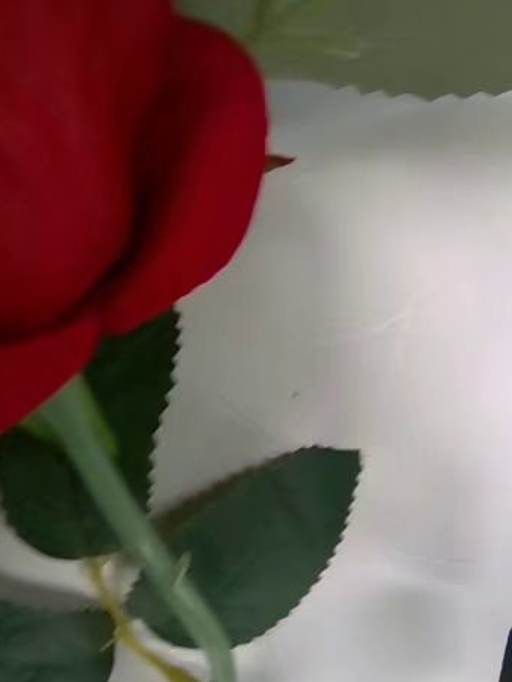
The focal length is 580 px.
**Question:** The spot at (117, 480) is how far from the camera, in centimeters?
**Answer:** about 11.7 cm

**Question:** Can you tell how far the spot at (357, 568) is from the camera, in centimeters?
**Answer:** about 11.9 cm

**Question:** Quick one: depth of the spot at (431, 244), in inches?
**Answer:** about 4.4 in

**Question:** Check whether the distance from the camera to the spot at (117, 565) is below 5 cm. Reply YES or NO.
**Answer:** NO

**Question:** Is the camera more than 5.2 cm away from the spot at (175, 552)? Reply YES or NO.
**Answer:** YES

